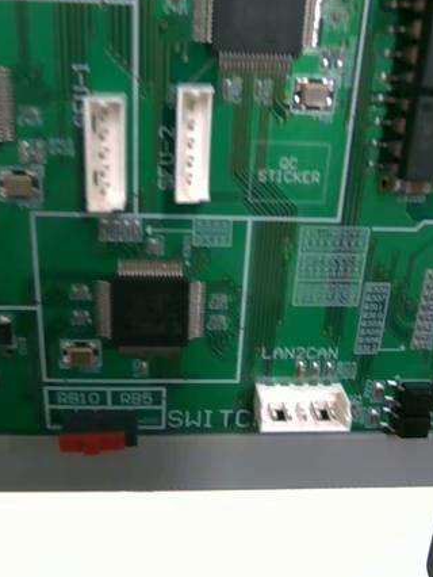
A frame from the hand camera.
Input: Could you check which is nearer to the camera, the spot at x=333, y=507 or the spot at x=424, y=99? Format: JSON
Output: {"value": "spot at x=424, y=99"}
Input: Please report the distance between the lens and the spot at x=269, y=463. Report lengths in m. Format: JSON
Output: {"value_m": 0.081}
Input: How far off is the spot at x=263, y=11 from whoever took this picture? Report lengths in m. Format: JSON
Output: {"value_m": 0.054}
